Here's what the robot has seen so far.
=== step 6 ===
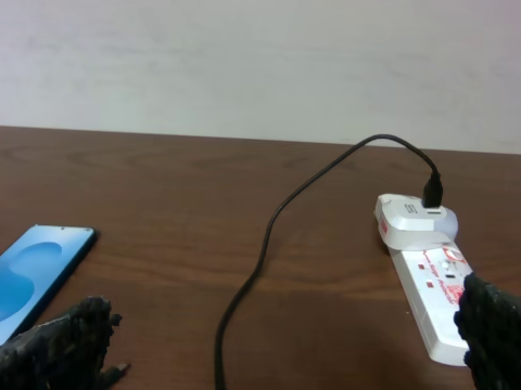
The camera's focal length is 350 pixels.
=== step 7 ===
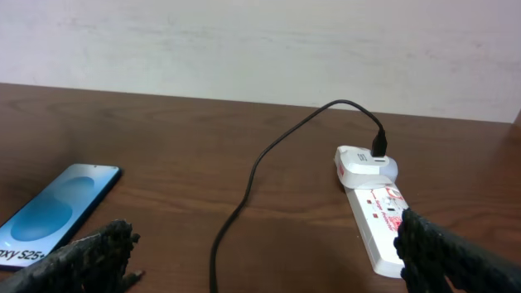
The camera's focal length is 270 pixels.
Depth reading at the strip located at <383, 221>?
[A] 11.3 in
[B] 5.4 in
A
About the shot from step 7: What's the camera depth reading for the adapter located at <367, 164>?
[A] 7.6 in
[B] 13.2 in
B
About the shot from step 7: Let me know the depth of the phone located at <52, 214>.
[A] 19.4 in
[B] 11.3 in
B
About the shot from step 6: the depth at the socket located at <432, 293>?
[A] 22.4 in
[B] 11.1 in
B
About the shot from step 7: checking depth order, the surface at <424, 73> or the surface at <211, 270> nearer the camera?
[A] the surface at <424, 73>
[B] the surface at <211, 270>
B
